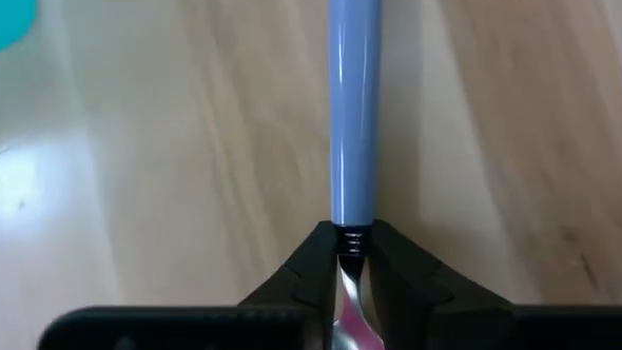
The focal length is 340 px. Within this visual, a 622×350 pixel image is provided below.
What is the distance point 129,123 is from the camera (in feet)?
0.407

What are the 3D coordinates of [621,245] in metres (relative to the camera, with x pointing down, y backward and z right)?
(0.019, -0.091, 0.086)

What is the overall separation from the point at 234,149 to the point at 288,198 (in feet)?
0.081

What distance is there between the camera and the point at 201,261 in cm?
11.7

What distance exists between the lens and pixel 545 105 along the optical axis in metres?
0.095

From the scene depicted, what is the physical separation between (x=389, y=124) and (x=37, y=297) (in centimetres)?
14.4

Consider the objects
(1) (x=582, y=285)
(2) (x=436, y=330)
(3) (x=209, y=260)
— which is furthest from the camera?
(3) (x=209, y=260)

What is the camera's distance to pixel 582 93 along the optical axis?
0.306 ft

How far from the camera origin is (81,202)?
0.128 metres

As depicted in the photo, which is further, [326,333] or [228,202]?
[228,202]

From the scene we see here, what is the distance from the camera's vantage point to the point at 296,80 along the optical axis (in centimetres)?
11.1

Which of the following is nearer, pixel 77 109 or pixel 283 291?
pixel 283 291

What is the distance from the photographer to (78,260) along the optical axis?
12.8cm

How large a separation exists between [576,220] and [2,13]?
0.206 metres

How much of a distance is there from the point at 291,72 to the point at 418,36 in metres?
0.041

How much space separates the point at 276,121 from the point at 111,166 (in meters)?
0.064

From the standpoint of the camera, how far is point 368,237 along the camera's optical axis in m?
0.098

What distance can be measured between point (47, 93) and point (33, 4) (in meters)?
0.034

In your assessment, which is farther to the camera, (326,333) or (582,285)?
(582,285)

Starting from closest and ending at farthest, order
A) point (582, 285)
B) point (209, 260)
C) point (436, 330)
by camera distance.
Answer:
point (436, 330), point (582, 285), point (209, 260)

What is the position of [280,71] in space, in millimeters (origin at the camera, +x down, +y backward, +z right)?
(-34, -112, -10)

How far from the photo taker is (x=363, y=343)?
0.097 metres

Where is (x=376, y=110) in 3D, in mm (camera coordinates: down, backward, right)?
(-18, -93, 18)
